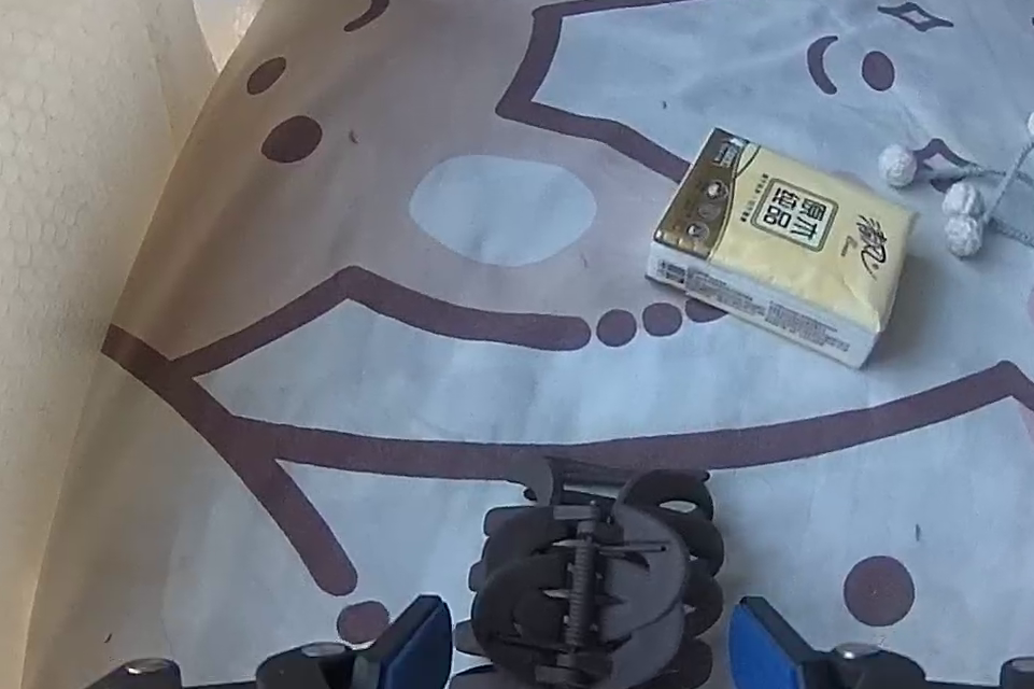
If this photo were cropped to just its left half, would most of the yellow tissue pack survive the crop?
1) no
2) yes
1

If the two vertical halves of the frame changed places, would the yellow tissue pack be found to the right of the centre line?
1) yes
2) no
2

